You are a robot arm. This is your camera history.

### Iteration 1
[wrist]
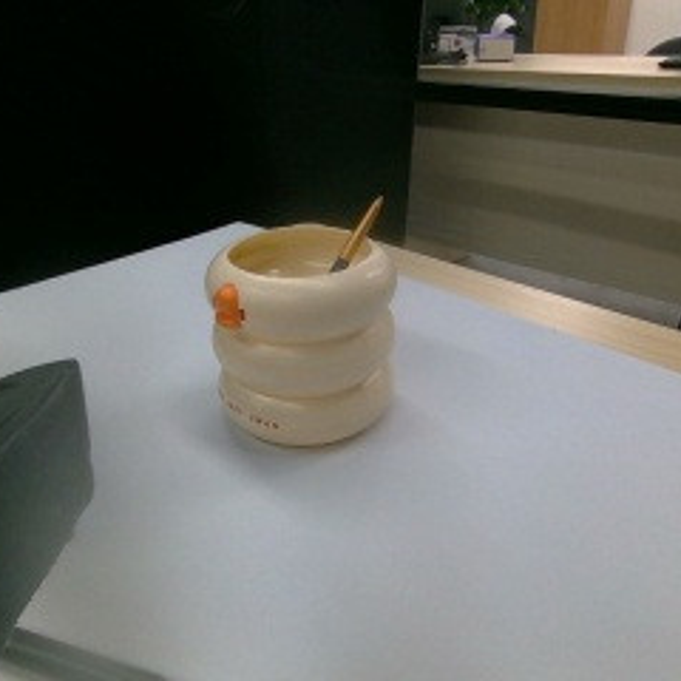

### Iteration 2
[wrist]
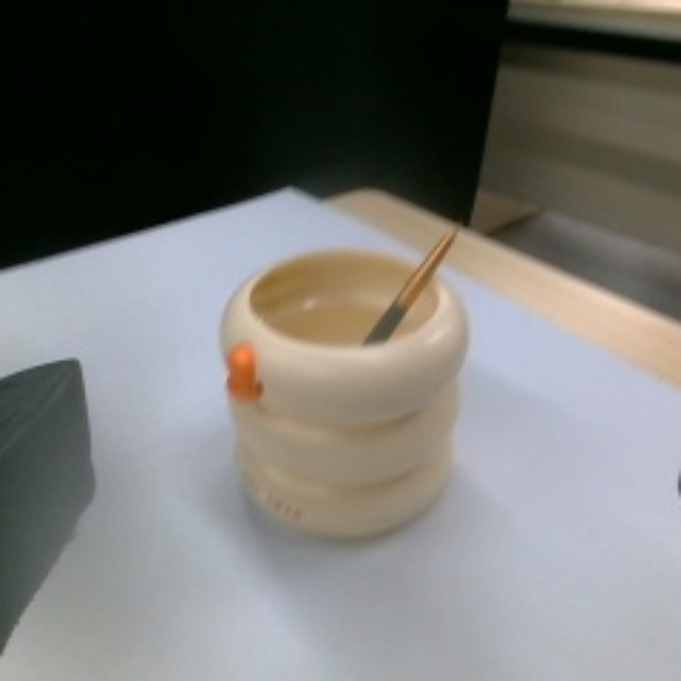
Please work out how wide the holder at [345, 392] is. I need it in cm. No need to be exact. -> around 9 centimeters
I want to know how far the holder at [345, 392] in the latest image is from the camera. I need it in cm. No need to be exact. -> around 22 centimeters
